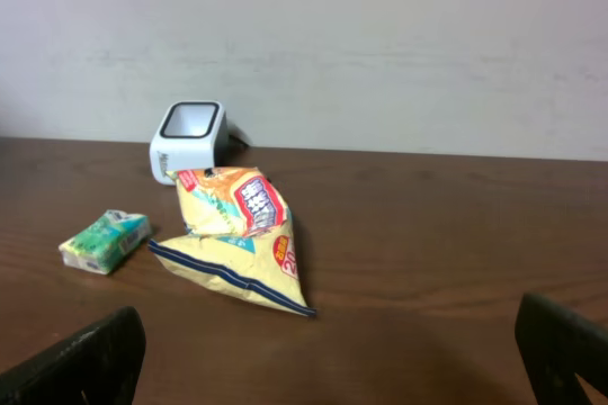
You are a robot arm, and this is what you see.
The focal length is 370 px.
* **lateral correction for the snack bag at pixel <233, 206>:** Left
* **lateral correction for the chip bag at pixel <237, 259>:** Left
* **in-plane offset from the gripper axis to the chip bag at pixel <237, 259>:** Left by 6.6 cm, then down by 8.5 cm
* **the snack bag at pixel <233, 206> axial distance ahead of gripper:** 26.3 cm
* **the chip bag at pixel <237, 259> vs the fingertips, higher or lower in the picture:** Higher
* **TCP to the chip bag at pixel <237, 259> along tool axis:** 16.2 cm
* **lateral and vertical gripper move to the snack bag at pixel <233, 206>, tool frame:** Left by 9.2 cm, then down by 8.8 cm
